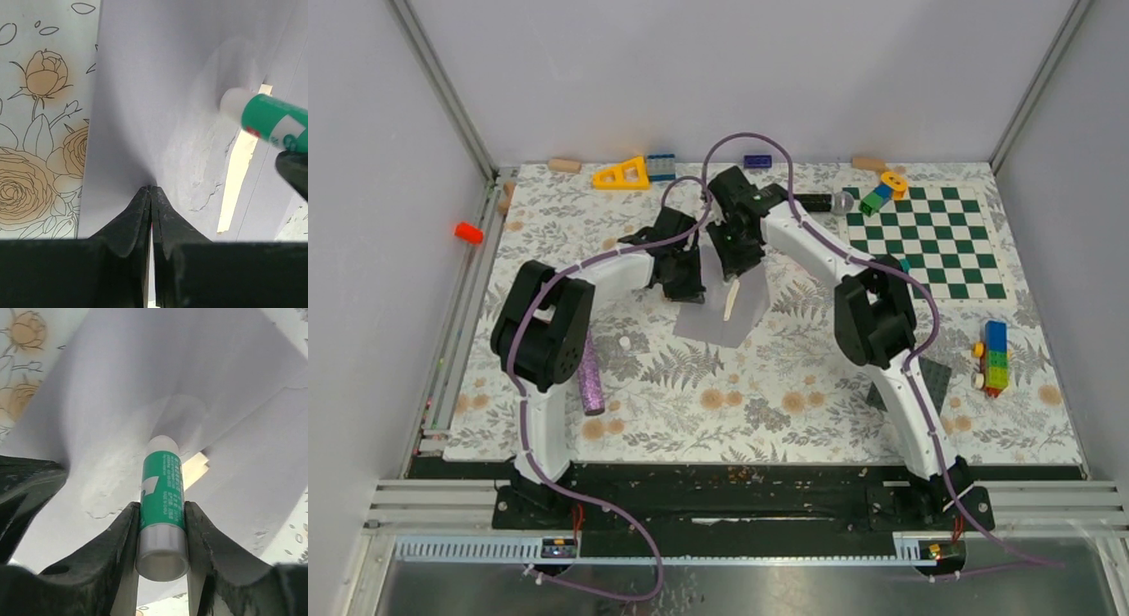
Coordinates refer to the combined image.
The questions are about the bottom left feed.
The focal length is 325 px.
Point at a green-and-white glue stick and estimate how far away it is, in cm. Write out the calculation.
Location: (163, 495)
Opposite edges: (140, 510), (183, 507)
Span in the image = √((183 - 140)² + (510 - 507)²) = 43 px
True span ≈ 1.8 cm
Depth = focal length · true span / span in the image = 325 · 1.8 / 43 = 13.6 cm
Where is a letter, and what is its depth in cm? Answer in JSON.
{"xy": [196, 463], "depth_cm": 18.2}
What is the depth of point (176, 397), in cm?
16.7
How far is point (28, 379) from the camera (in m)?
0.172
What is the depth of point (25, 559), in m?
0.232
